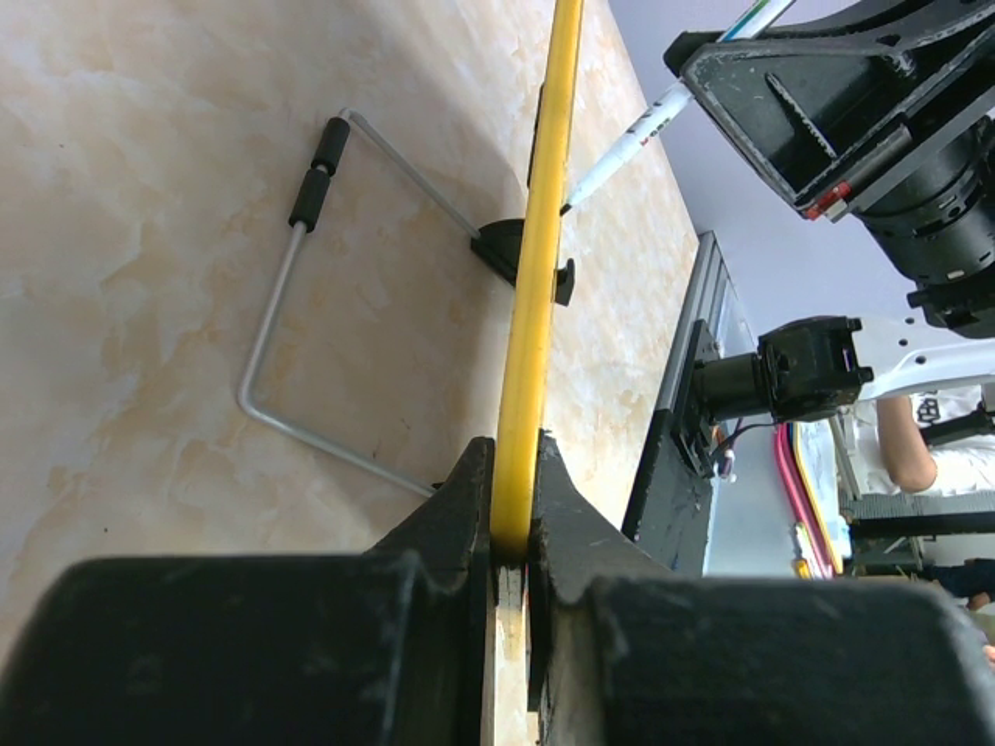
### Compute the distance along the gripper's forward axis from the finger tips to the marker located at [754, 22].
6.7 in more.

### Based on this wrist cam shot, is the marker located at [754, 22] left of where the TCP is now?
no

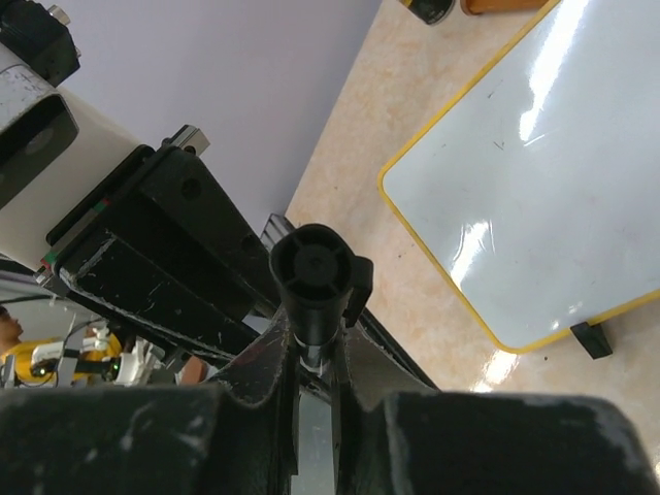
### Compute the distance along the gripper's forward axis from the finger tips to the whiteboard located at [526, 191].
6.2 in more.

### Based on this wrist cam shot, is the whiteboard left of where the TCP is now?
no

